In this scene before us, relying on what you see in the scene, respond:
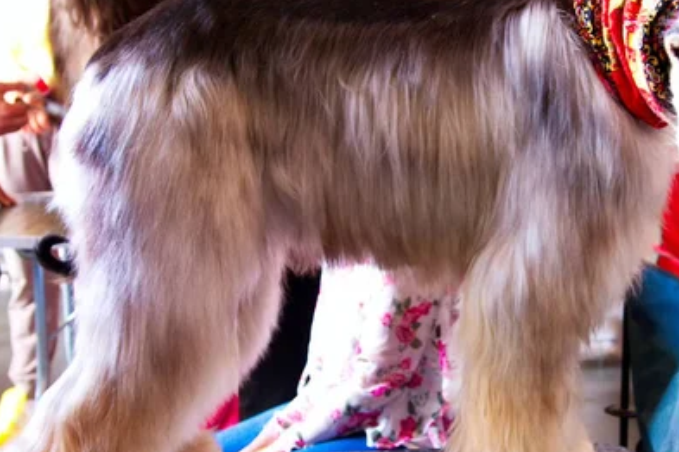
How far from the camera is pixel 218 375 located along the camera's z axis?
1.14 metres

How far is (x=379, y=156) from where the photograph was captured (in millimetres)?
1093

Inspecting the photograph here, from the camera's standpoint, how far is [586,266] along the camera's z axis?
1.07 metres

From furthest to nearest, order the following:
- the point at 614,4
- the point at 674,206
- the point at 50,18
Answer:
the point at 674,206
the point at 50,18
the point at 614,4

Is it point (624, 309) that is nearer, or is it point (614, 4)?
point (614, 4)

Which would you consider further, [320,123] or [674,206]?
[674,206]

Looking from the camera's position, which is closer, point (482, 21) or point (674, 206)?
point (482, 21)

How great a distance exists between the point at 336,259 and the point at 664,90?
1.37 feet

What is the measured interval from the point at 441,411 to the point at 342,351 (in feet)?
0.60

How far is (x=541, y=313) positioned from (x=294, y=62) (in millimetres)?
375

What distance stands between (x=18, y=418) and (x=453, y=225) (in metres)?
2.24

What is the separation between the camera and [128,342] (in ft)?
3.60

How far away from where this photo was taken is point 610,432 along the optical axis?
9.77 ft

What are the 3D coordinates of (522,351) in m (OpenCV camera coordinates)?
(0.20, 0.13, 1.09)

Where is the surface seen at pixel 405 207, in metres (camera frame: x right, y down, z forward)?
(0.07, -0.02, 1.11)

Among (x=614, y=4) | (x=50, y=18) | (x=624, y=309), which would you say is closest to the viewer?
(x=614, y=4)

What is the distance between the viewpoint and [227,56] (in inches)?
43.1

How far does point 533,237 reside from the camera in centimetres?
106

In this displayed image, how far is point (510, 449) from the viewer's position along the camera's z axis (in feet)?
3.66

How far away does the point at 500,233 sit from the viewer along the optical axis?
1.09 m

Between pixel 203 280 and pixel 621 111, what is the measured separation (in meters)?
0.47

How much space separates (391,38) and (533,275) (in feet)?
0.97

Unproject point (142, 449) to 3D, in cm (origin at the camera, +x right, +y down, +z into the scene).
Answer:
(-21, 24, 113)
